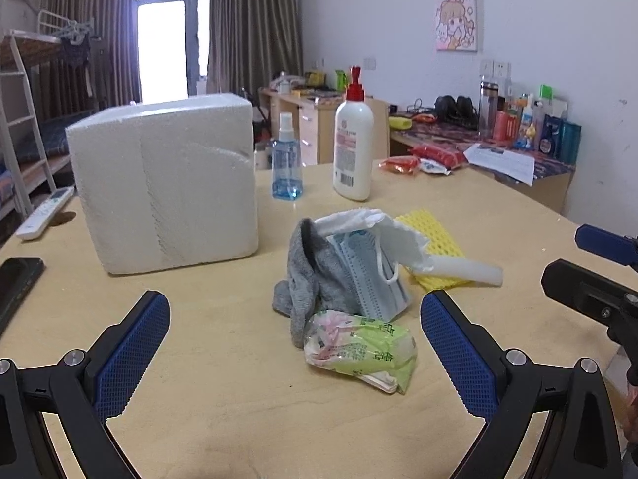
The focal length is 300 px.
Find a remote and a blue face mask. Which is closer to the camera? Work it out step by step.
Remote: at (38, 219), depth: about 35.5 cm
Blue face mask: at (383, 297), depth: about 22.0 cm
Depths: 22.0 < 35.5
Closer to the camera: blue face mask
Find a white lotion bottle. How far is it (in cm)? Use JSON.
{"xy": [353, 162], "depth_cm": 42.4}
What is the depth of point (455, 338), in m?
0.078
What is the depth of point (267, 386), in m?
0.177
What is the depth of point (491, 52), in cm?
100.1
